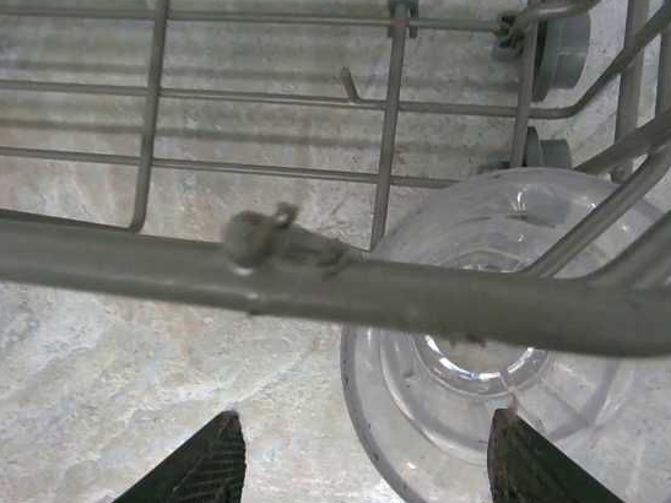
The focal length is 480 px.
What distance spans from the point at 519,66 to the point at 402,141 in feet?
0.179

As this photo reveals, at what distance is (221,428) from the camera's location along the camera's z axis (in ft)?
0.291

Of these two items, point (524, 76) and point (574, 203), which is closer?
point (574, 203)

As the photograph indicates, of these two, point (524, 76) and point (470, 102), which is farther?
point (470, 102)

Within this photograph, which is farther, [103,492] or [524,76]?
[103,492]

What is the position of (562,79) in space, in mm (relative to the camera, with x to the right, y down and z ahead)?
(80, -61, 167)

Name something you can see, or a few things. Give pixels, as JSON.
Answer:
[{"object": "clear cup", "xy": [535, 373]}]

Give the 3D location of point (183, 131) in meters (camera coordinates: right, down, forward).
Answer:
(-0.066, -0.052, 0.213)

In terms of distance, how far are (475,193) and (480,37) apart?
0.116m

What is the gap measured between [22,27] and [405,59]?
7.02 inches

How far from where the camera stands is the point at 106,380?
21.4 centimetres

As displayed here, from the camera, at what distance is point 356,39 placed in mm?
202

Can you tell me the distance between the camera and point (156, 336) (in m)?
0.211

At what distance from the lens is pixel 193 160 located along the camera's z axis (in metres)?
0.212

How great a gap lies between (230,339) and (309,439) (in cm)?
5.4

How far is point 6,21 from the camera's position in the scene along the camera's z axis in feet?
0.757

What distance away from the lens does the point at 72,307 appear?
21.8cm

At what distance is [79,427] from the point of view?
0.215 metres
